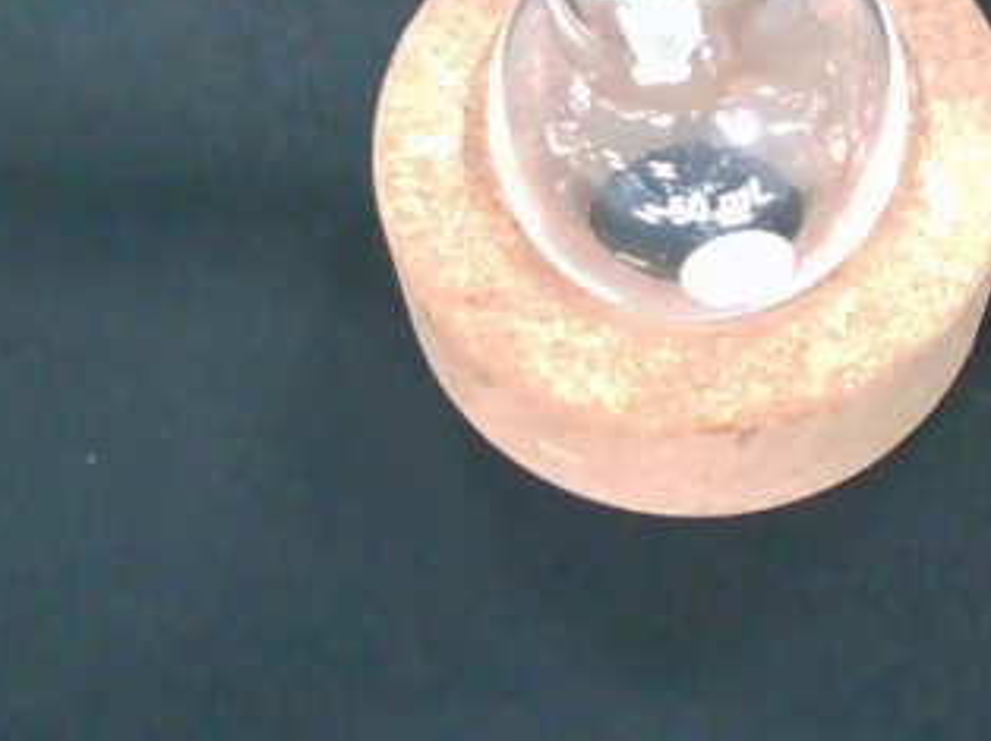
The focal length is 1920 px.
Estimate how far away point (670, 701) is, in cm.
23.7
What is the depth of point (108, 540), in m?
0.248
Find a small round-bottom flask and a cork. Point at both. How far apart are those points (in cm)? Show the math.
Small round-bottom flask: at (699, 70), depth ≈ 20.8 cm
Cork: at (740, 417), depth ≈ 22.1 cm
Offset across the image ≈ 3.7 cm
Depth offset = 22.1 − 20.8 = 1.3 cm
Distance = √(offset across the image² + depth offset²) = √(3.7² + 1.3²) = 3.9 cm
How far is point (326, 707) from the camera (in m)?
0.239
